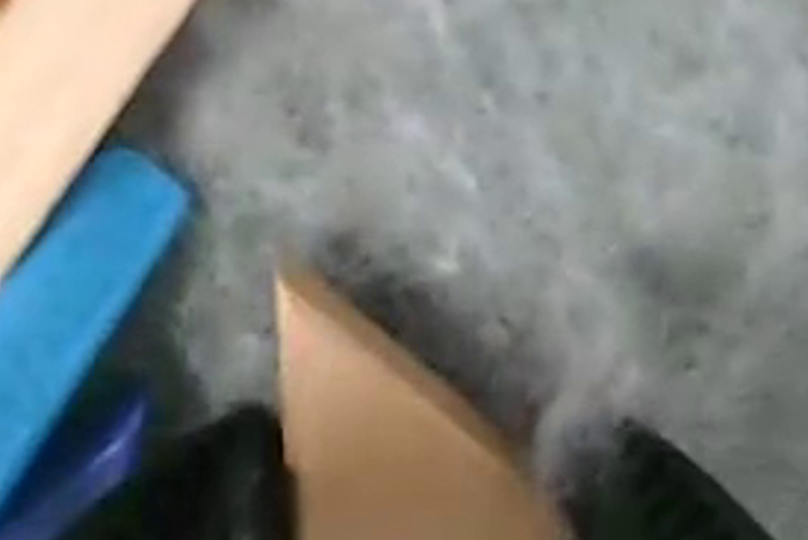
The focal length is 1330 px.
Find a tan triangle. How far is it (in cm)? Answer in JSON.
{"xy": [378, 532], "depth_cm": 11.4}
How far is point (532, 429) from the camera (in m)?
0.120
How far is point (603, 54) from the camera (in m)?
0.108
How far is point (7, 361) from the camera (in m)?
0.101
